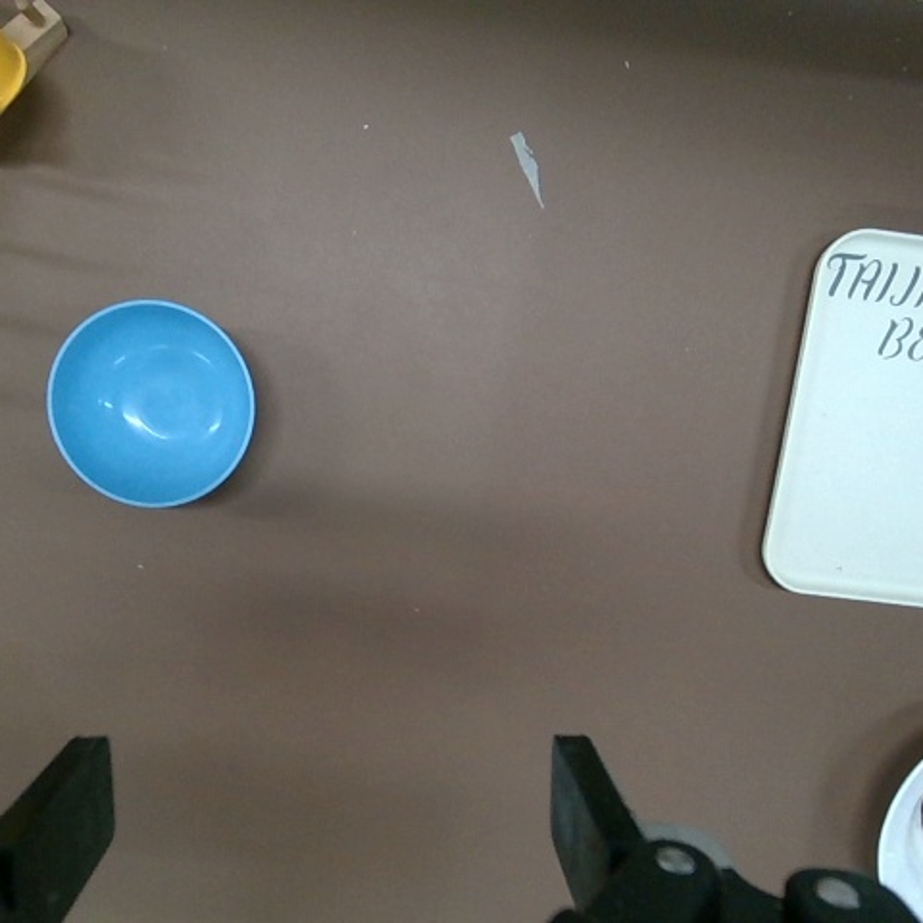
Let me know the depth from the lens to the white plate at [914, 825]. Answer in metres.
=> 0.573 metres
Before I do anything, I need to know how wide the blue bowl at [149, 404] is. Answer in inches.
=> 5.4 inches
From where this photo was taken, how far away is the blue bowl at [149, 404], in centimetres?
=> 52.5 centimetres
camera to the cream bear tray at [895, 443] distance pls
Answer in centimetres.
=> 54.5 centimetres
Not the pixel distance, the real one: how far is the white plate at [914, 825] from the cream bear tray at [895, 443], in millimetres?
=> 299 millimetres
